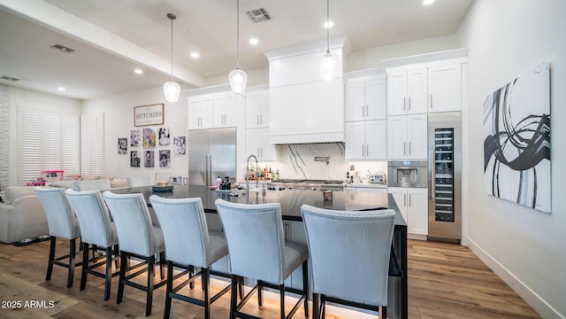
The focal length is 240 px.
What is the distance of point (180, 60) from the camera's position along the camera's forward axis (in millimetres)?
4895

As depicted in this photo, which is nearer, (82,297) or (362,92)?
(82,297)

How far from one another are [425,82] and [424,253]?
2.46 meters

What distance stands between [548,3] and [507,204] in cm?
176

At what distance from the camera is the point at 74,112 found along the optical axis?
24.0 ft

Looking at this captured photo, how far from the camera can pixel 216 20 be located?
3.53 meters

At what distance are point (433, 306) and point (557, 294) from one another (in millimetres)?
822

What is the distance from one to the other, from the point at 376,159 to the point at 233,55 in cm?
327

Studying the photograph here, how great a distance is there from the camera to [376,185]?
13.0 feet

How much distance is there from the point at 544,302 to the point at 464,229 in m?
1.69

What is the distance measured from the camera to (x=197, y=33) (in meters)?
3.87

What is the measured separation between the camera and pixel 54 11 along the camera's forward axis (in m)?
3.08

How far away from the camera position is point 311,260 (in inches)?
56.2

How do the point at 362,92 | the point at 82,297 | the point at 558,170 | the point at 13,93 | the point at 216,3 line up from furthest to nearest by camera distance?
1. the point at 13,93
2. the point at 362,92
3. the point at 216,3
4. the point at 82,297
5. the point at 558,170

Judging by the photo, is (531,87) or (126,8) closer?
(531,87)

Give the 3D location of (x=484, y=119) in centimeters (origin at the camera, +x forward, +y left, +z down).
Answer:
(292, -240, -48)

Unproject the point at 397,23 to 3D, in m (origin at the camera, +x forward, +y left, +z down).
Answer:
(3.67, -1.72, -2.04)

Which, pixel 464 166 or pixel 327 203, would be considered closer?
pixel 327 203

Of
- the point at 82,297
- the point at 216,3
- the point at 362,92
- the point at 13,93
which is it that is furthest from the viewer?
the point at 13,93

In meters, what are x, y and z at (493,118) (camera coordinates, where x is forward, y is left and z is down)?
(2.66, -2.30, -0.45)

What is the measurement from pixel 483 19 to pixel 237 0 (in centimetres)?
303

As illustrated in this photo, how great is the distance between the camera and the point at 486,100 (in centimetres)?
285

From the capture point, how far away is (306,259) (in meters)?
1.84
